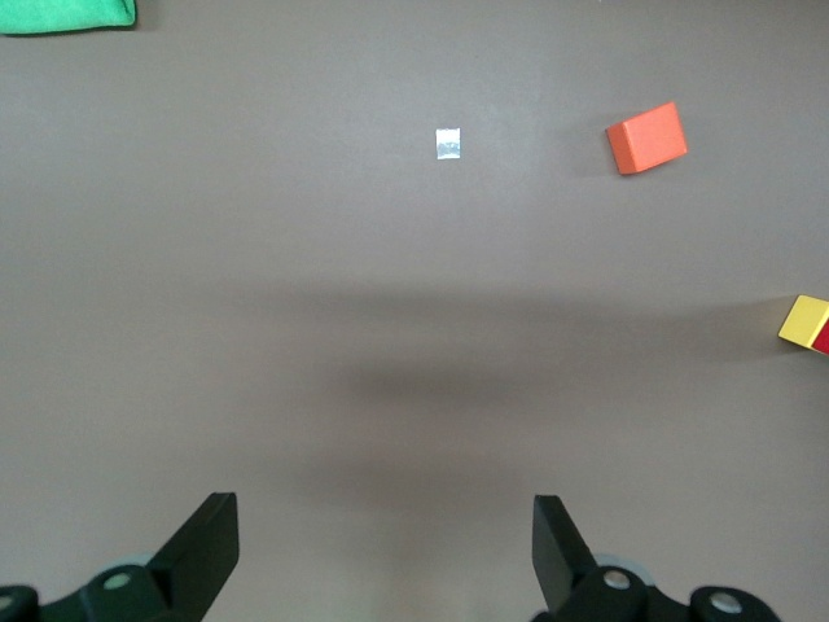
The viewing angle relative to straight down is 13°.
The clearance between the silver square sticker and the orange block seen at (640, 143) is 14.4 cm.
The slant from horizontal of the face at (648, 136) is 2°.
